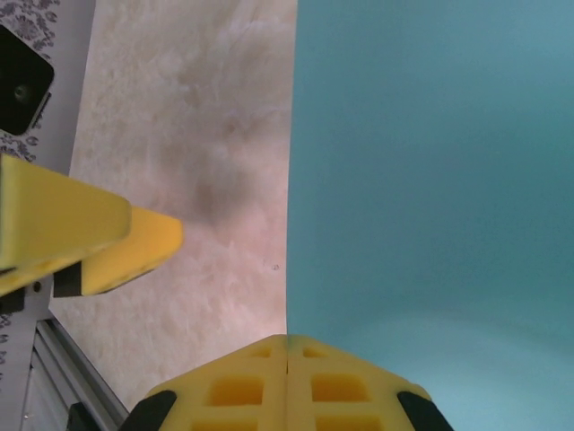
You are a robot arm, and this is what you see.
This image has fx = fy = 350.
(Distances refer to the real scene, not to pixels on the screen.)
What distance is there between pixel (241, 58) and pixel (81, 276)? They're about 17.9 cm apart.
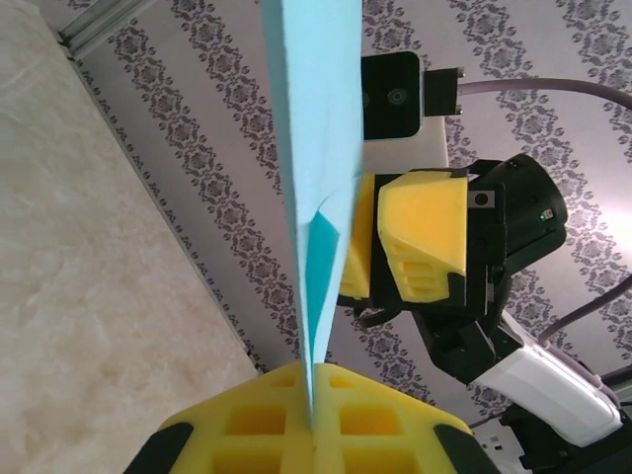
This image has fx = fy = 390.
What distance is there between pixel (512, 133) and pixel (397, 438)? They're about 68.9 cm apart.
